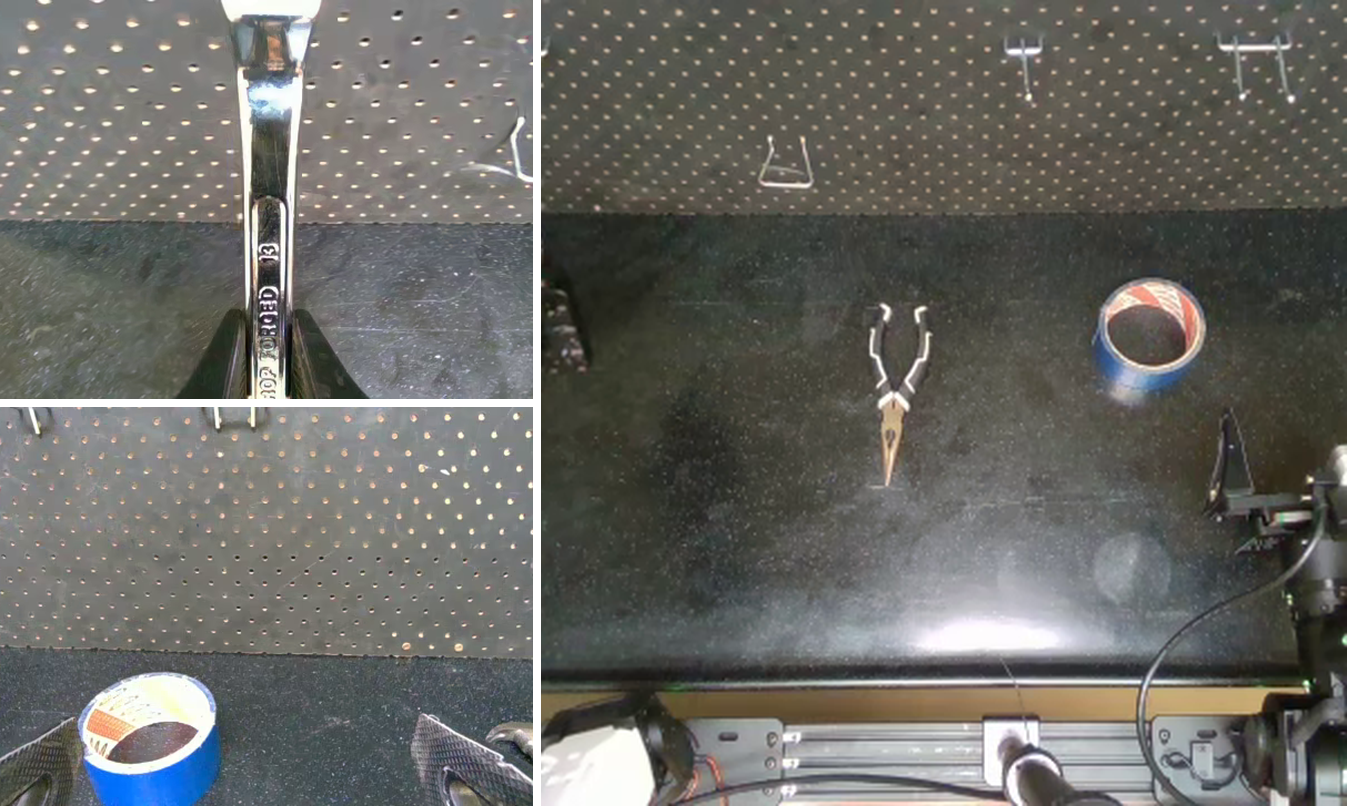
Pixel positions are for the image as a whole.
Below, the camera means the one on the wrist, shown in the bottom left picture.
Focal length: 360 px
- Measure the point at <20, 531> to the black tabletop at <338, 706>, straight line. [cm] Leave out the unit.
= 34.0
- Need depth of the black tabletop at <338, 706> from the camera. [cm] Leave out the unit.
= 31.9
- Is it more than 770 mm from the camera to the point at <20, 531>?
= No
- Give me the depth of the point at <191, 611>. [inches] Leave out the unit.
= 14.4
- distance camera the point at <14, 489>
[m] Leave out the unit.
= 0.320
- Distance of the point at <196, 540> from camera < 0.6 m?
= Yes
